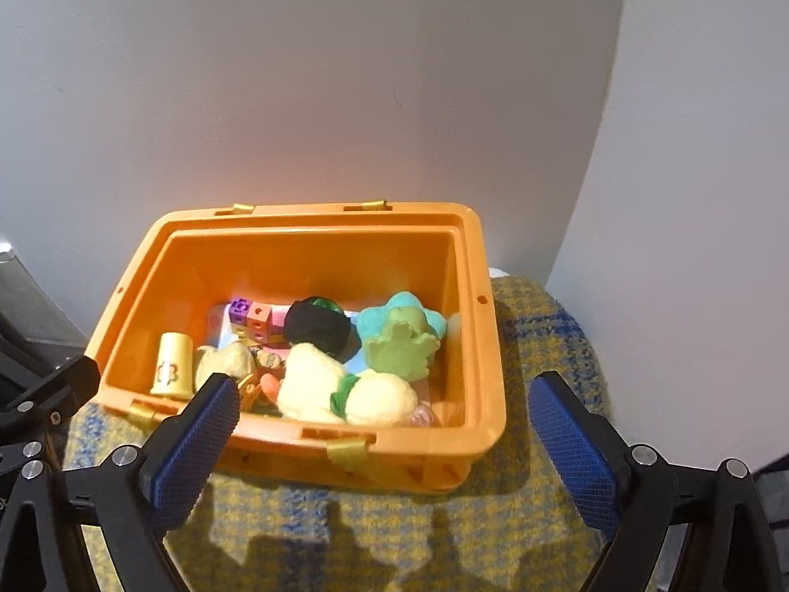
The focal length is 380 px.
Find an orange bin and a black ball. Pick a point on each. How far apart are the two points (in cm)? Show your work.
Orange bin: pixel (355, 255), depth ≈ 32.0 cm
Black ball: pixel (315, 321), depth ≈ 31.8 cm
Difference in the image plane ≈ 6.6 cm
Depth difference = 32.0 - 31.8 = 0.2 cm
Total distance = √(difference in the image plane² + depth difference²) = √(6.6² + 0.2²) = 6.6 cm
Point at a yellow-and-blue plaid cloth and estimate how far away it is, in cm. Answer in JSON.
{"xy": [488, 561], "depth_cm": 22.3}
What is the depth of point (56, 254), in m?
0.470
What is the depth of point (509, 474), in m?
0.269
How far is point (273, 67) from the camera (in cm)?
29.3
